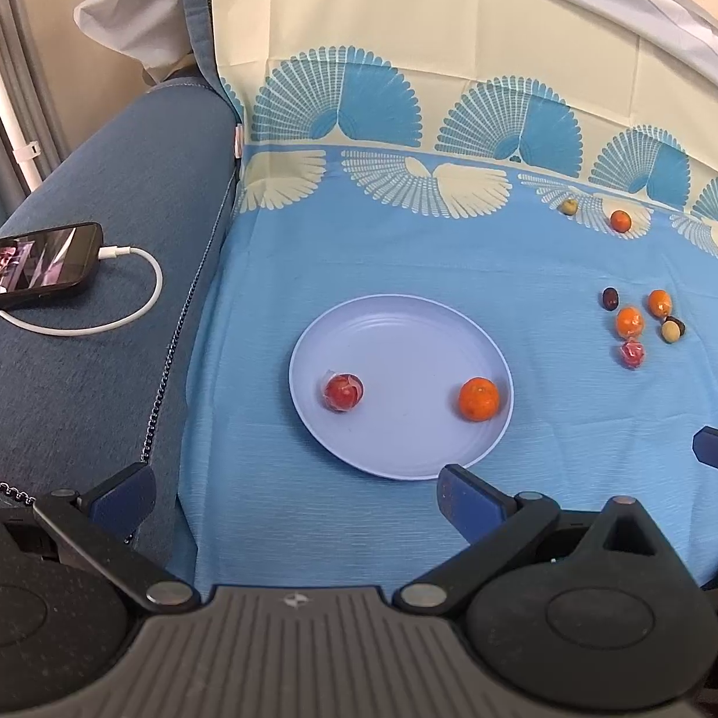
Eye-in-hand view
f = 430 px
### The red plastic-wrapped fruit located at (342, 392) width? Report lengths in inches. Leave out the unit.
1.3

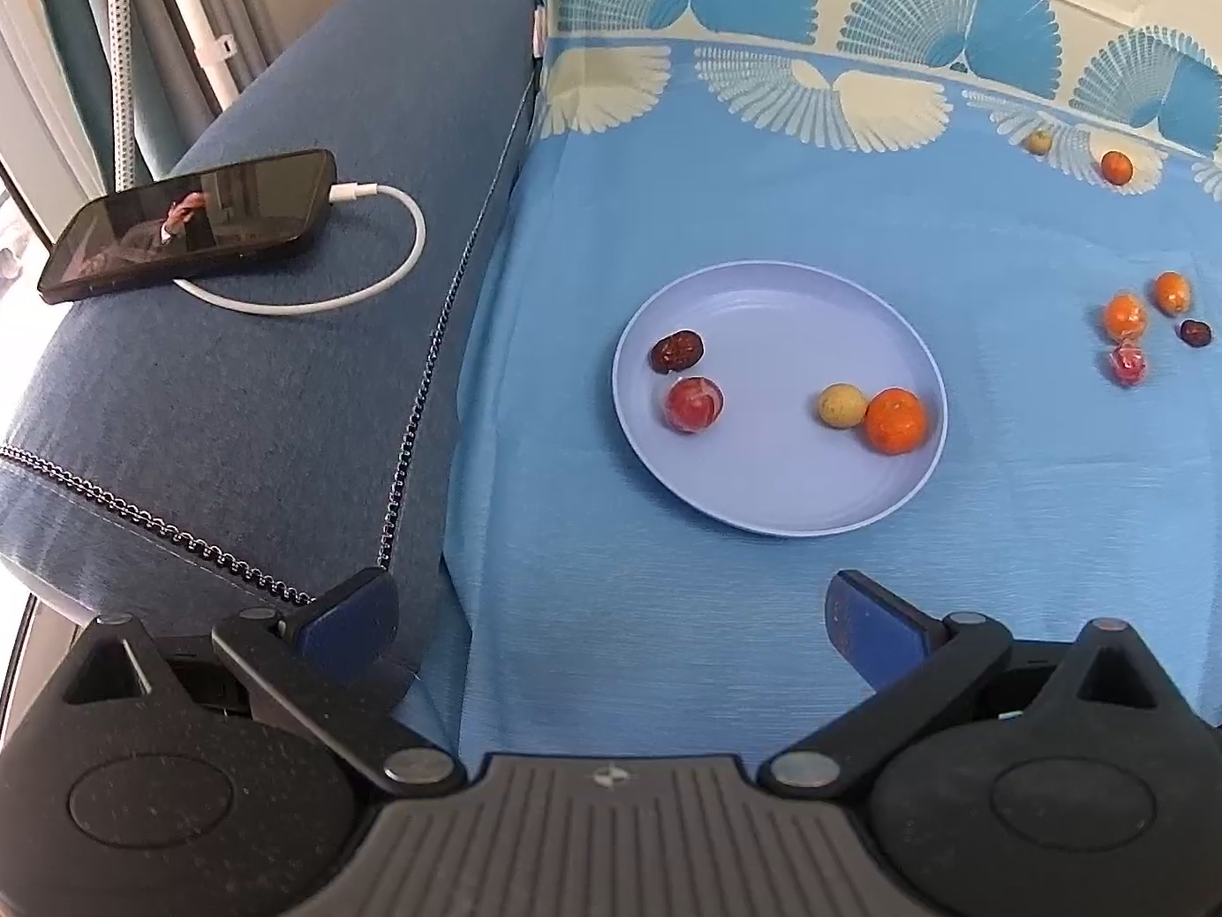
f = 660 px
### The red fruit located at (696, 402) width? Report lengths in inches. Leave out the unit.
1.3

